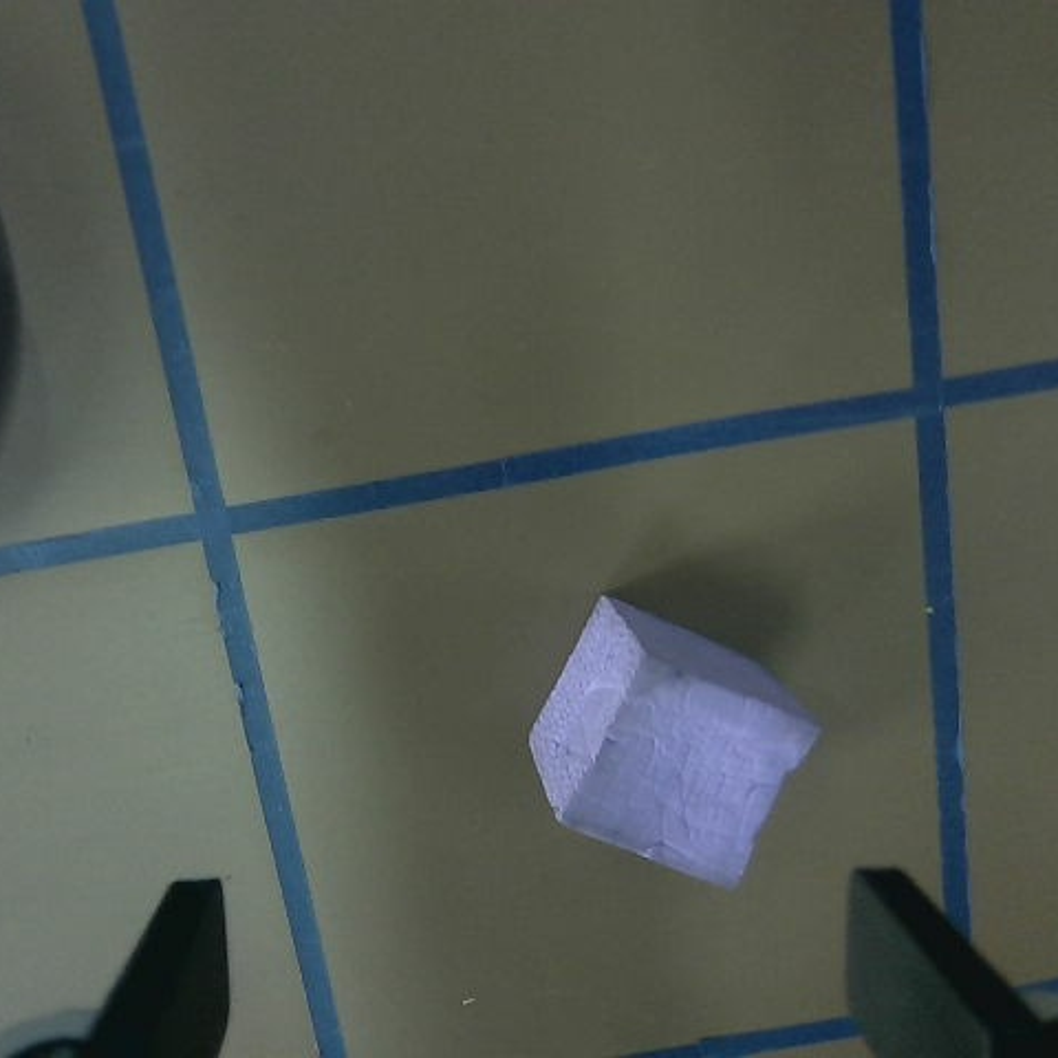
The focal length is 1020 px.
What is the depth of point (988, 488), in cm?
34.5
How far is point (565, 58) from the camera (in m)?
0.312
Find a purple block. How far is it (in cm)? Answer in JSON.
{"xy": [671, 739], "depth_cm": 29.8}
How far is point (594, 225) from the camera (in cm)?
32.3
